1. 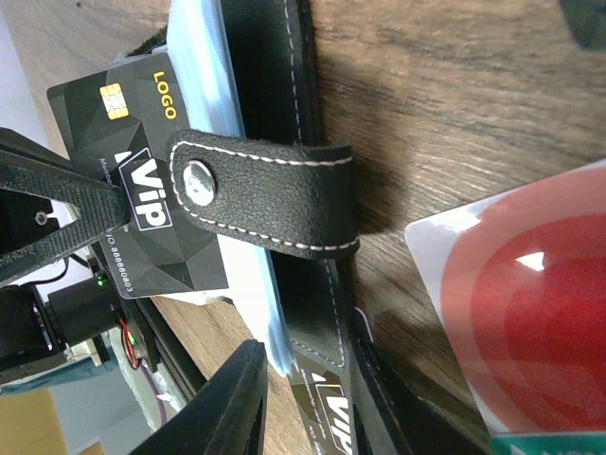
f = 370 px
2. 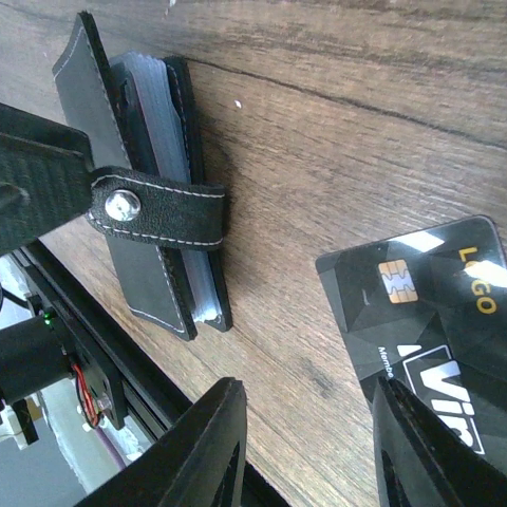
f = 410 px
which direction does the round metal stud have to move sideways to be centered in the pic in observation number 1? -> right
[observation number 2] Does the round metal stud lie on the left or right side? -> left
